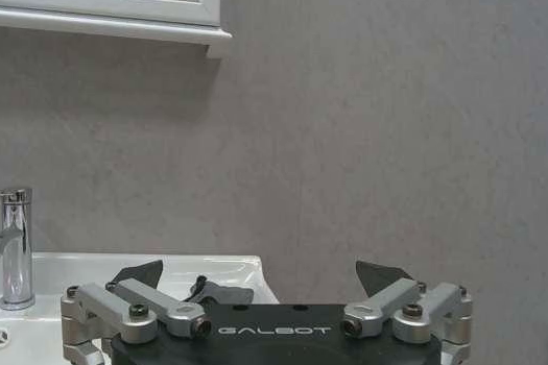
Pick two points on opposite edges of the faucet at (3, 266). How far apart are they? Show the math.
Actual size ≈ 18.9 cm
Edge pixels: (2, 189), (5, 309)
Apparent size = √((5 - 2)² + (309 - 189)²) = 120 px
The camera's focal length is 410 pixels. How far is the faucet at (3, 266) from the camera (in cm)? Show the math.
Distance from the camera = focal length × actual size / apparent size = 410 × 18.9 / 120 = 64.6 cm
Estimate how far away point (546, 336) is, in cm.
85.7
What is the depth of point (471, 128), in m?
0.815
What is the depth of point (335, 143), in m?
0.779
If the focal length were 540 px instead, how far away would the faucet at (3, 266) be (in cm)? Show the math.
Distance from the camera = focal length × actual size / apparent size = 540 × 18.9 / 120 = 85.0 cm
